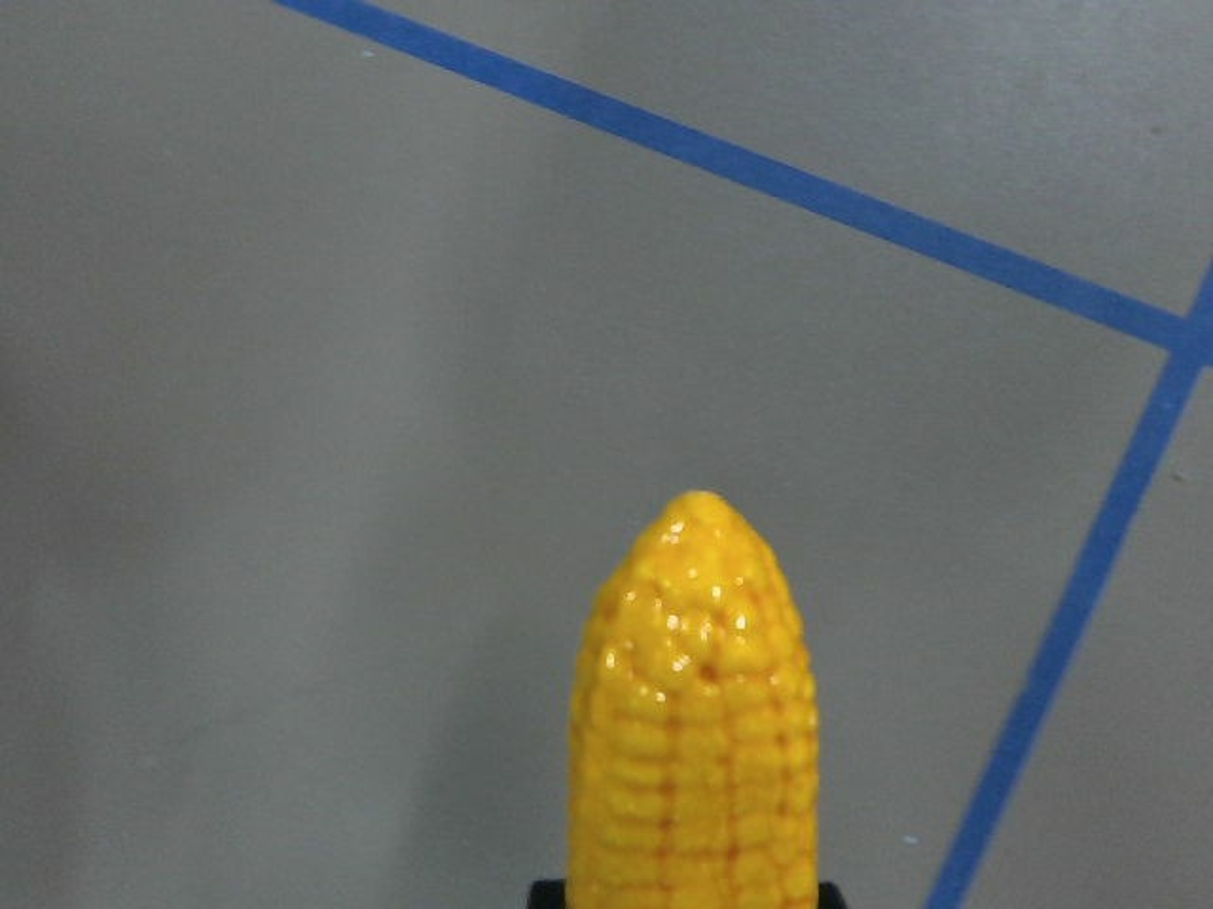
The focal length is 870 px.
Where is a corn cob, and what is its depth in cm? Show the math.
Pixel: (692, 730)
Edges: (573, 700), (814, 700)
Apparent size = 814 - 573 = 241 px
Real size ≈ 3.8 cm
Distance = focal length * real size / apparent size = 870 * 3.8 / 241 = 13.7 cm
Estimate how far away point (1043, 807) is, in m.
0.268
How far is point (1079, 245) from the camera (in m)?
0.256
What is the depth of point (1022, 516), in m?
0.263
